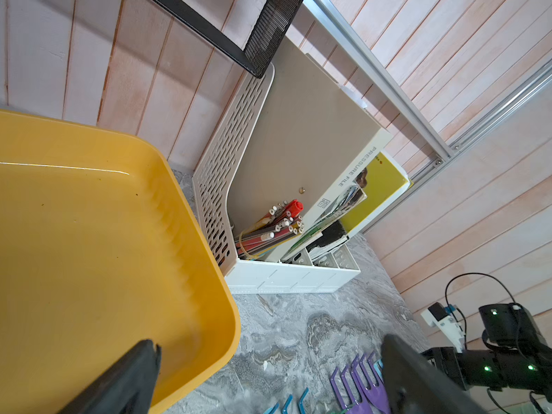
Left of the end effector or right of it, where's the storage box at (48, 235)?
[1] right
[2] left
2
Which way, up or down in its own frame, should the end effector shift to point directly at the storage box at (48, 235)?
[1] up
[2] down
2
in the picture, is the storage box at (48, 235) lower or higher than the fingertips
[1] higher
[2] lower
1
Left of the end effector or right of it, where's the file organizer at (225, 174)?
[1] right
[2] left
2
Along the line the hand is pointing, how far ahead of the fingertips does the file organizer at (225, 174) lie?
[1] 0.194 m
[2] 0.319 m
2
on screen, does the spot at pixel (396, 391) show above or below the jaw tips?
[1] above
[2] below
2
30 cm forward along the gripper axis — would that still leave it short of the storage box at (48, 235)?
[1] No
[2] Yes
1
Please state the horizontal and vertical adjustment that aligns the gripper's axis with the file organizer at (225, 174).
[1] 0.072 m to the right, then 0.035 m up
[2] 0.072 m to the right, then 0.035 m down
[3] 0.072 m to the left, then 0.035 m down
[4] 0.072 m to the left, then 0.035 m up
3
